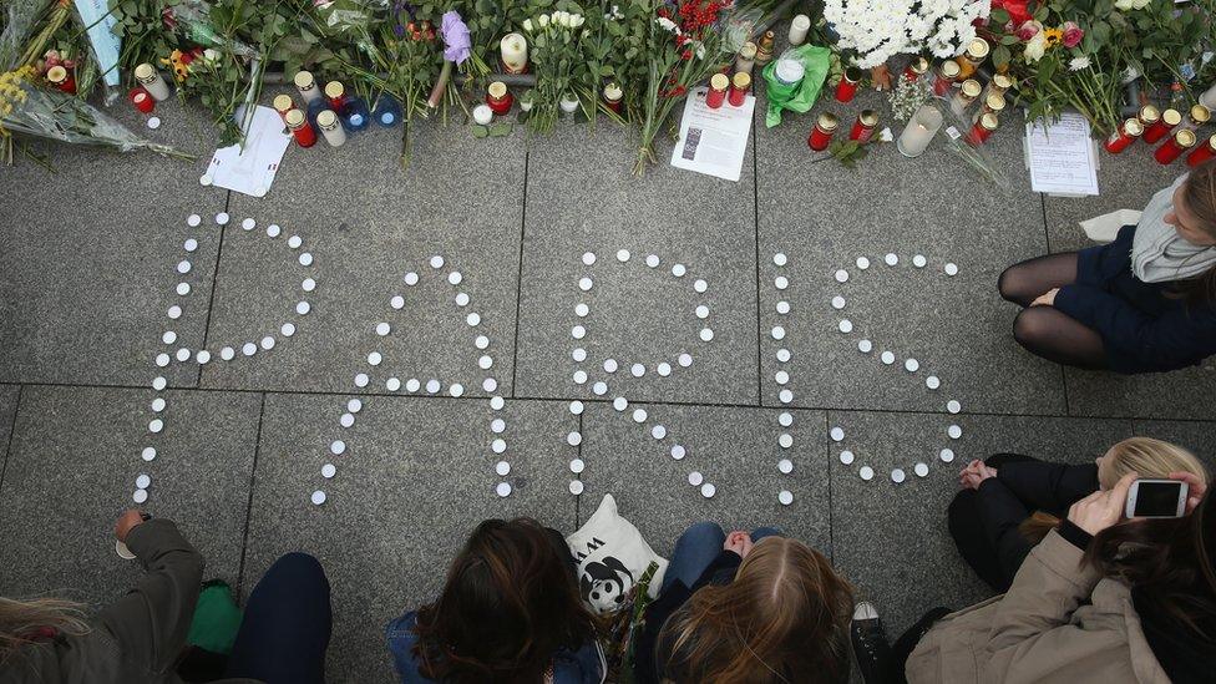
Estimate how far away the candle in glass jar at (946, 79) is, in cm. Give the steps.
Opposite edges: (954, 60), (936, 95)
Physical span ≈ 15.9 cm
Apparent span = √((954 − 936)² + (95 − 60)²) = 39 px
Focal length ≈ 760 px
Distance = focal length × physical span / apparent span = 760 × 15.9 / 39 = 309.8 cm
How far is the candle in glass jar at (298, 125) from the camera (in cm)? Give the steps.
Opposite edges: (290, 109), (311, 147)
Physical span ≈ 16.6 cm
Apparent span = √((311 − 290)² + (147 − 109)²) = 43 px
Distance = focal length × physical span / apparent span = 760 × 16.6 / 43 = 293.4 cm
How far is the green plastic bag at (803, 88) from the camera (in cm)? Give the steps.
Opposite edges: (830, 49), (767, 127)
Physical span ≈ 40.5 cm
Apparent span = √((830 − 767)² + (127 − 49)²) = 100 px
Distance = focal length × physical span / apparent span = 760 × 40.5 / 100 = 307.8 cm
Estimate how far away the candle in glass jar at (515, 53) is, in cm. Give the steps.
Opposite edges: (513, 32), (513, 74)
Physical span ≈ 15.8 cm
Apparent span = 74 − 32 = 42 px
Distance = focal length × physical span / apparent span = 760 × 15.8 / 42 = 285.9 cm
